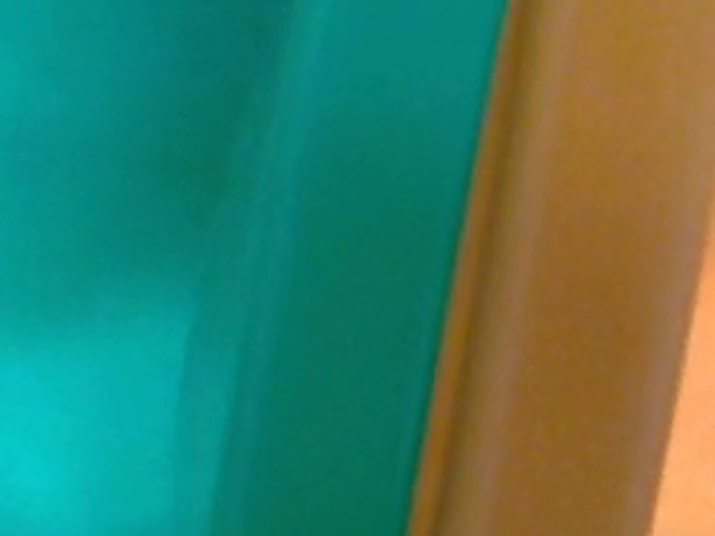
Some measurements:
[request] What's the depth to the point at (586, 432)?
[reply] 5.2 cm
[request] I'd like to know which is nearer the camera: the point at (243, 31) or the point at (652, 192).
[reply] the point at (652, 192)
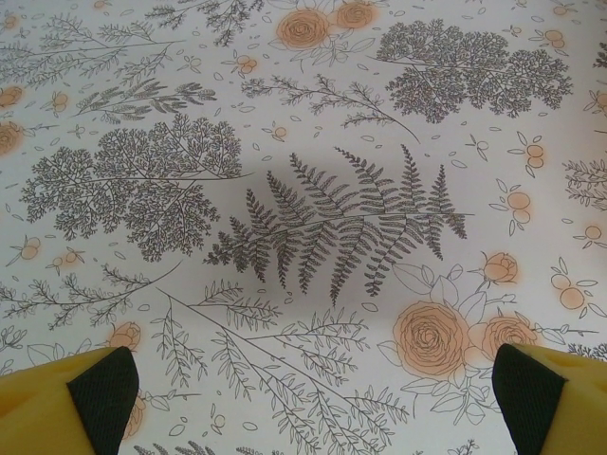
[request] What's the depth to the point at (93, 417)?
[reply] 7.8 cm
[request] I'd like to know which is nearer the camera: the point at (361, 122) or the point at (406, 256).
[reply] the point at (406, 256)
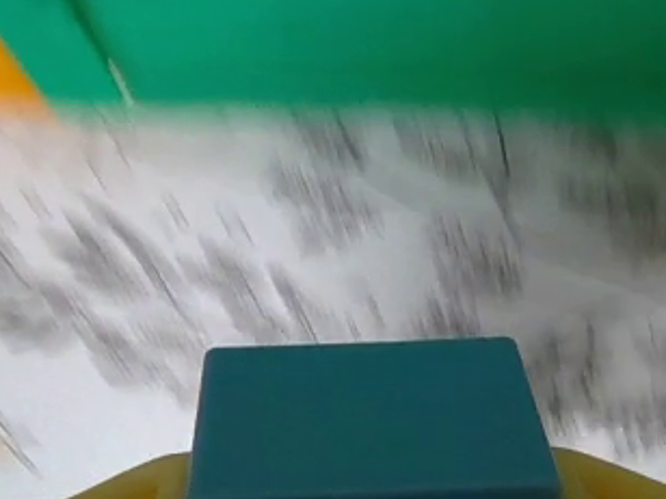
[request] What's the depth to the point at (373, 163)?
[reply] 16.1 cm
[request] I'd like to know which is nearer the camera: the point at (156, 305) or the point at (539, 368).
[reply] the point at (539, 368)
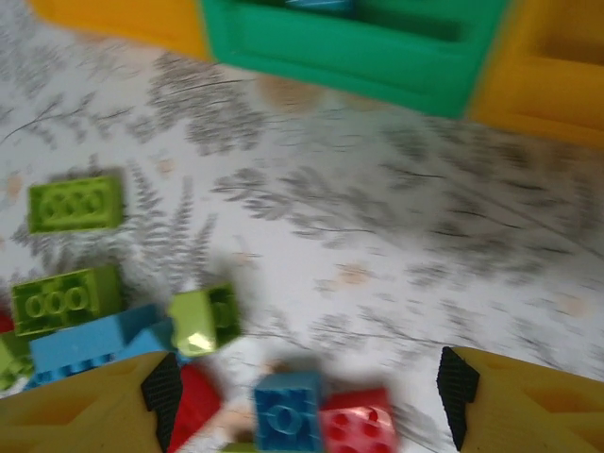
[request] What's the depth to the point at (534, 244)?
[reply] 16.7 cm
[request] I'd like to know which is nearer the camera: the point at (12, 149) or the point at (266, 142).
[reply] the point at (266, 142)
